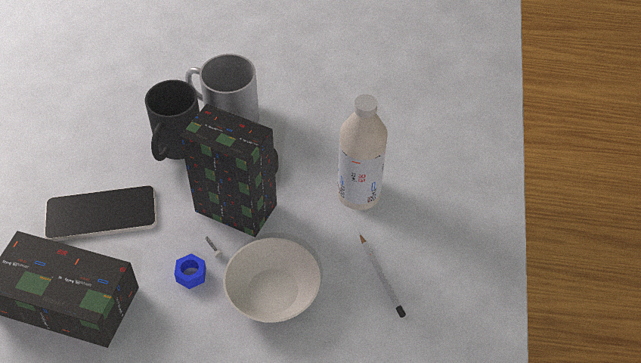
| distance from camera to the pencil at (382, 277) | 42.0 inches. |
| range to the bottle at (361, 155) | 41.2 inches. |
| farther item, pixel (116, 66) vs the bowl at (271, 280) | Pixel (116, 66). |
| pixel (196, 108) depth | 45.3 inches. |
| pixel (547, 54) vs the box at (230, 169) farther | Pixel (547, 54). |
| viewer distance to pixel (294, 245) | 42.0 inches. |
